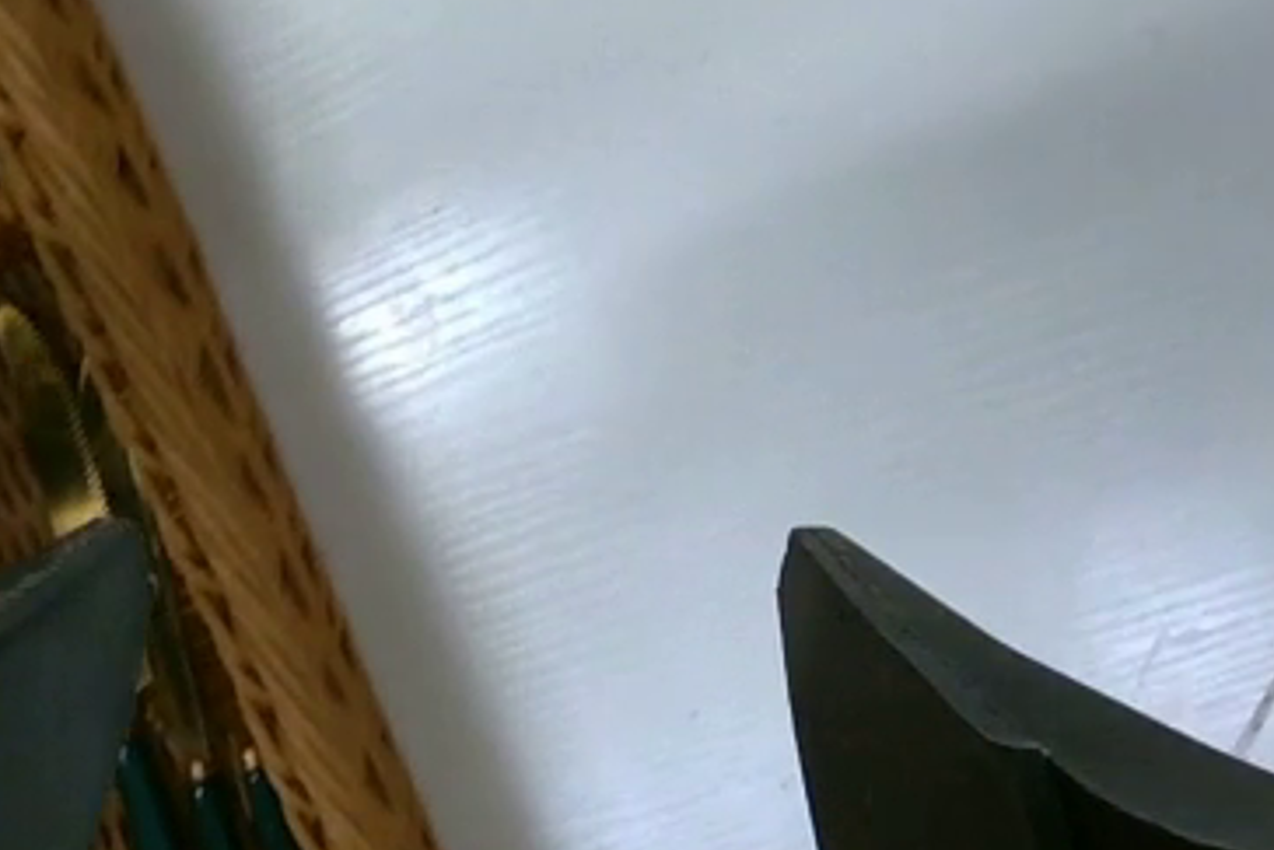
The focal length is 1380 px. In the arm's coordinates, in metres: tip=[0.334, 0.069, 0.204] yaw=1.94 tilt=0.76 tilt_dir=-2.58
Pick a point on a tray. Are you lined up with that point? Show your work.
Tray: pixel (96, 257)
Spot straight below the gripper: (634, 366)
Error right in the picture ≈ -0.104 m
Error up in the picture ≈ 0.028 m
Picture right, in the arm's axes = (cos(yaw), sin(yaw)) = (cos(1.94), sin(1.94)) = (-0.361, 0.933)
Picture up, in the arm's axes = (-sin(yaw), cos(yaw)) = (-0.933, -0.361)
Move = error right × picture right + error up × picture up = -0.104 × (-0.361, 0.933) + 0.028 × (-0.933, -0.361) = (0.011, -0.107) m
New position = tip + move = (0.334, 0.069) + (0.011, -0.107) = (0.345, -0.038) m
Distance to move = √(0.011² + (-0.107)²) = 0.108 m
Lined up (within 0.02 m)? 0.108 ≥ 0.02, so no
